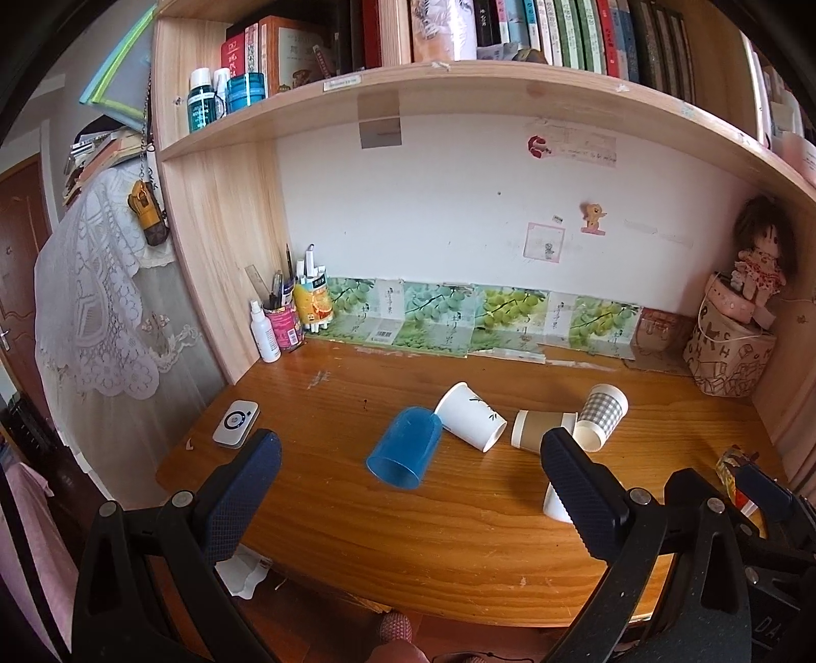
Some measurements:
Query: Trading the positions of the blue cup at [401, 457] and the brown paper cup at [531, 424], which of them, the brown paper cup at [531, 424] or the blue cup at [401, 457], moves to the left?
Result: the brown paper cup
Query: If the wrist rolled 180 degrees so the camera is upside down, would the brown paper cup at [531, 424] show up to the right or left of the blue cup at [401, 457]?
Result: left
